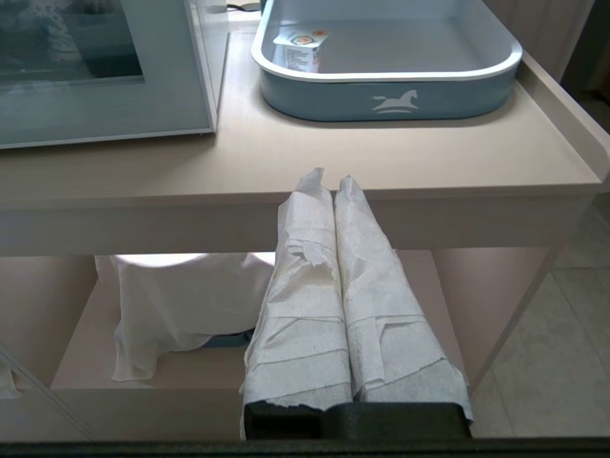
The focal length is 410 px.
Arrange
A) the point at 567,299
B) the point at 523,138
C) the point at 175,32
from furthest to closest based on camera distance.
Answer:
the point at 567,299, the point at 523,138, the point at 175,32

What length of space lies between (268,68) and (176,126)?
5.26 inches

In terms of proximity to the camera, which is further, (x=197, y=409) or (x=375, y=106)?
(x=197, y=409)

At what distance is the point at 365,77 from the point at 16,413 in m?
0.98

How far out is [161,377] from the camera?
2.657ft

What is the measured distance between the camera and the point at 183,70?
1.430ft

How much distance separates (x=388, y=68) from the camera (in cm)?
62.7

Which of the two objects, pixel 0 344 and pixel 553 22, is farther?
pixel 553 22

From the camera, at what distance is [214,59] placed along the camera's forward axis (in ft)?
1.69

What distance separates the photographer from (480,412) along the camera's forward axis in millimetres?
1141

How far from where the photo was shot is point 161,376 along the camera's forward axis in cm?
81.0

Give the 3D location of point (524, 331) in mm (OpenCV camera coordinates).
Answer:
(686, 320, 1300)

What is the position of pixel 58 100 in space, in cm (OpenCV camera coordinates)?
(-27.3, -14.2, 44.5)

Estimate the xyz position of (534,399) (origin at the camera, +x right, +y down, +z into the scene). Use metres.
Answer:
(0.646, 0.481, 1.166)

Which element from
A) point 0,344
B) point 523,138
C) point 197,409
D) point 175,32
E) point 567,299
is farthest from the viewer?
point 567,299

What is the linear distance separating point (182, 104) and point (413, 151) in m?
0.27

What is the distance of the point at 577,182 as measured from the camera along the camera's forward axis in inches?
17.02

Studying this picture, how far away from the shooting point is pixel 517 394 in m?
1.18

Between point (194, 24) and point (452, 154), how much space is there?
30.7cm

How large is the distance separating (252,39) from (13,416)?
938mm

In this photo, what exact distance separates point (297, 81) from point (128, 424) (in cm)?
85.1

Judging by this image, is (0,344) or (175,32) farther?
(0,344)

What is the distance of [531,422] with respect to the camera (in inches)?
44.38
